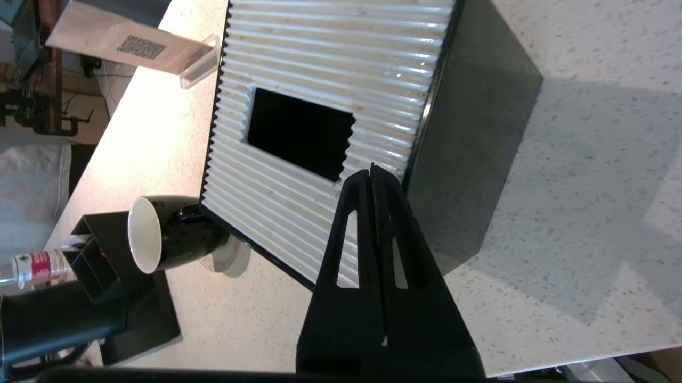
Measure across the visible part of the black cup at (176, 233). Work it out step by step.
Physical size ≈ 8.3 cm
Edge pixels: (166, 196), (185, 263)
Size in the image = √((185 − 166)² + (263 − 196)²) = 70 px
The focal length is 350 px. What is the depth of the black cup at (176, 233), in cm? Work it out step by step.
Distance from the camera = focal length × physical size / size in the image = 350 × 8.3 / 70 = 41.5 cm
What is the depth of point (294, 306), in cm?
38.9
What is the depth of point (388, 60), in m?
0.126
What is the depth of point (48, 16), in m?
1.046
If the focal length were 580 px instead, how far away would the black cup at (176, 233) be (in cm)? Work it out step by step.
Distance from the camera = focal length × physical size / size in the image = 580 × 8.3 / 70 = 68.8 cm
